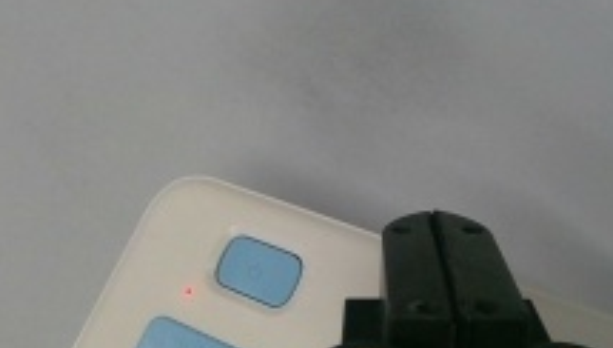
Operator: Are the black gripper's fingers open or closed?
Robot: The gripper's fingers are closed together.
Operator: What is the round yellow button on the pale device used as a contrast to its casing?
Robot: It's light blue and roughly square, not round and yellow.
Operator: Give the depth of the spot at pixel (588, 29) relative to the camera. In mm, please.
Robot: 155 mm
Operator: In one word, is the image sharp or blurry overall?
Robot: Blurry
Operator: I want to know how far the power strip located at (192, 346) is from the camera. In mm, please.
Robot: 123 mm
